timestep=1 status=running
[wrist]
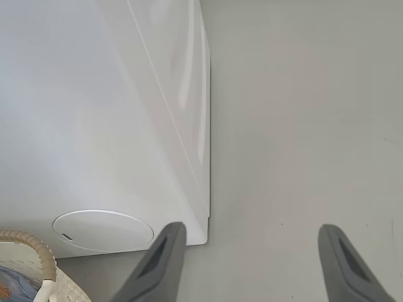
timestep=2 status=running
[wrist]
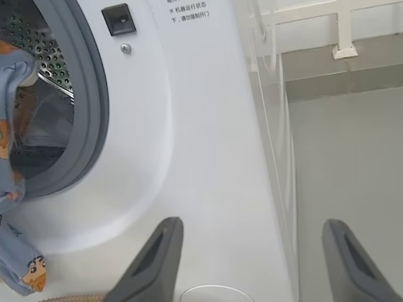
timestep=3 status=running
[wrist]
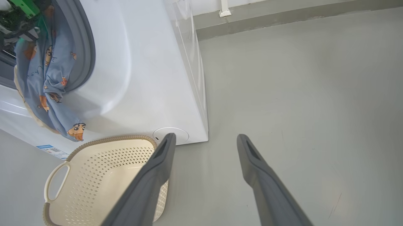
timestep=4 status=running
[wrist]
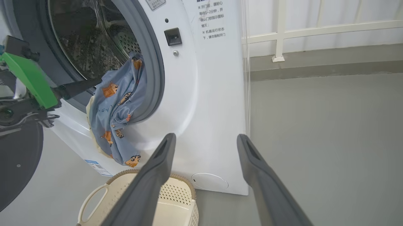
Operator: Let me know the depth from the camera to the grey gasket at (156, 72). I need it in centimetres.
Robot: 26.0 cm.
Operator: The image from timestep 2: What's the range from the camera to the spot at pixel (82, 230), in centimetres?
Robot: 45.0 cm.
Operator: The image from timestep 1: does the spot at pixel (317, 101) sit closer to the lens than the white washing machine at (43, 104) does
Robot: No.
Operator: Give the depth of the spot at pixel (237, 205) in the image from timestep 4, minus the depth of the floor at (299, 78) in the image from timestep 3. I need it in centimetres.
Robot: -15.9 cm.
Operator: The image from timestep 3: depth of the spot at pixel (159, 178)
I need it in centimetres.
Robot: 7.4 cm.
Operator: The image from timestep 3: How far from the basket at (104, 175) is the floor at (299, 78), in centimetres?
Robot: 78.8 cm.
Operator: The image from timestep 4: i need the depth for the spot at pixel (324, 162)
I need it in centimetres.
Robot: 47.5 cm.
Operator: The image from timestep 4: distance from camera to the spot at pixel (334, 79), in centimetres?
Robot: 79.4 cm.
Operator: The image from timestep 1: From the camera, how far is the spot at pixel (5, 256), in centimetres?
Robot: 36.0 cm.
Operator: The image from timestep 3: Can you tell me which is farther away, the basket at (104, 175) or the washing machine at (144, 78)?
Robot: The basket.
